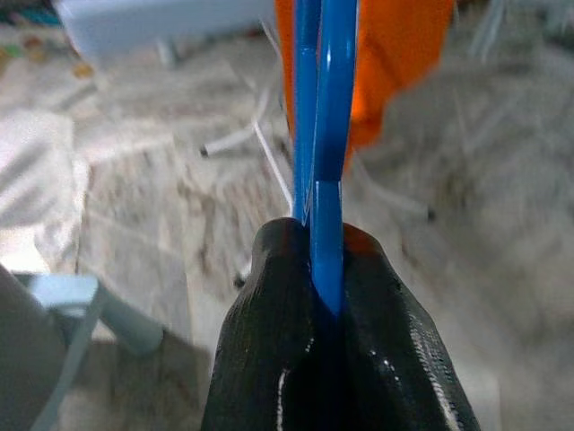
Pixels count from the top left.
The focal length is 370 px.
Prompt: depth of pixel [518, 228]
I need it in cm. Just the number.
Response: 102.5

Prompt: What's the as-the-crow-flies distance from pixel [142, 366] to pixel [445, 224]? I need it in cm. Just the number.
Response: 87.1

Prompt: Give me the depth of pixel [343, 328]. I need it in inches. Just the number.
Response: 2.5

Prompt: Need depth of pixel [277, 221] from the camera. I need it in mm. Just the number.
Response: 88

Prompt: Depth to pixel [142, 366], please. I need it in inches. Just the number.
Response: 33.0

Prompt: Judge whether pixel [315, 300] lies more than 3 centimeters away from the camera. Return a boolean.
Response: True

